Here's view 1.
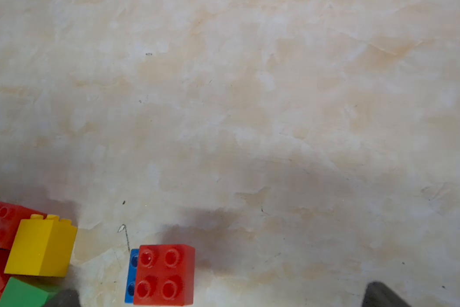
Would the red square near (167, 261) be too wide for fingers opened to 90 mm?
no
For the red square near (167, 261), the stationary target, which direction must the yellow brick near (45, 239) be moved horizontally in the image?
right
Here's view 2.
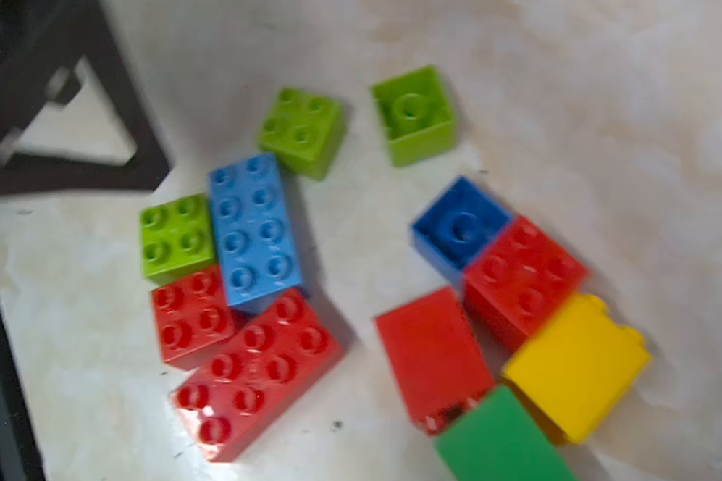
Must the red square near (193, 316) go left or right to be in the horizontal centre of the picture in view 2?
right
